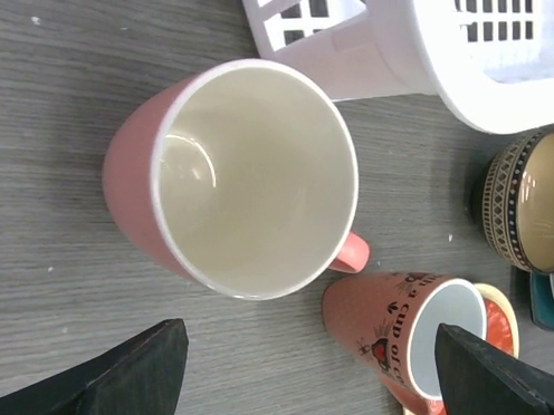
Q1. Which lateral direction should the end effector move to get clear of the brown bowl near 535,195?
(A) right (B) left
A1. B

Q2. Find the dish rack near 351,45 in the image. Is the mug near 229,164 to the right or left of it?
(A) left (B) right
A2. A

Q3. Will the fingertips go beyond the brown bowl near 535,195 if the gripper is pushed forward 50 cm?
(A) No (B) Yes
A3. B

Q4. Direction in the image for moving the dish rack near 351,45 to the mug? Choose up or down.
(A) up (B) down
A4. B

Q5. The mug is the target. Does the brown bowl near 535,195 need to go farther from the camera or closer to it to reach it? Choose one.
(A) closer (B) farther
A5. A

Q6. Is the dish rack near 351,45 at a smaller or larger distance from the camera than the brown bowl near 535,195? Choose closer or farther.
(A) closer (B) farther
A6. A

